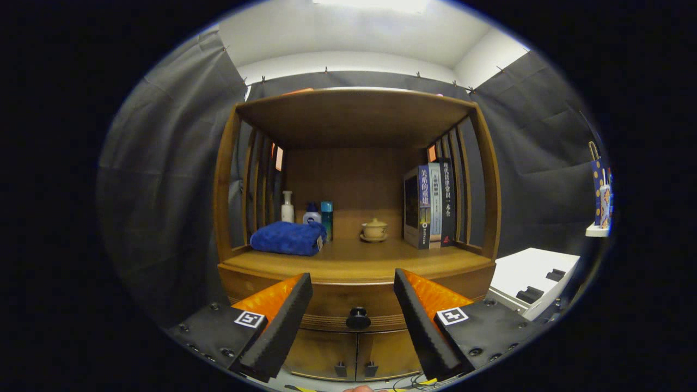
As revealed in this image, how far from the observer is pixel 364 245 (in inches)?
20.89

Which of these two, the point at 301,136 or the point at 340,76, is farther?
the point at 340,76

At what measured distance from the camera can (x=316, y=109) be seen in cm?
40.1

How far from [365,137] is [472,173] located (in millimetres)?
1234

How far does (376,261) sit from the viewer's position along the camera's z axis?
0.384m

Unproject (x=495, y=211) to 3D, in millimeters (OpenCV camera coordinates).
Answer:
(304, 20, 289)

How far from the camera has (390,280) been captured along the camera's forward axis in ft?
0.950

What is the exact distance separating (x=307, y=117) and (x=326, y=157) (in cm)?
25.2

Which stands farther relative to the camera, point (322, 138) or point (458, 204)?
point (322, 138)

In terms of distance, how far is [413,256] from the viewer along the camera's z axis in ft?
1.325

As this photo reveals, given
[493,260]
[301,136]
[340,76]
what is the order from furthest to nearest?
[340,76] > [301,136] > [493,260]

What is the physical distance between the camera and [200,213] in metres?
0.778

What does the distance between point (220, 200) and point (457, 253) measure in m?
0.580

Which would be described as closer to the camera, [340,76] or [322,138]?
[322,138]

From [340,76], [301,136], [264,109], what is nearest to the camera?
[264,109]

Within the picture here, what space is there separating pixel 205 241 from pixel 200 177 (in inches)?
17.64

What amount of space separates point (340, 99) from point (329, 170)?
0.352 meters

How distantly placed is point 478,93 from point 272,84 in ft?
7.716

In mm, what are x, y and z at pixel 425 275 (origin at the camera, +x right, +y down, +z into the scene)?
(138, 158, 293)

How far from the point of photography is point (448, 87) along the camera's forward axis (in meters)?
1.398

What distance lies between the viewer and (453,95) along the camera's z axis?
1391mm

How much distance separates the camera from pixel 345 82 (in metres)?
1.371

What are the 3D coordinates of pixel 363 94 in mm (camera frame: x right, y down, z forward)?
(25, -289, 341)
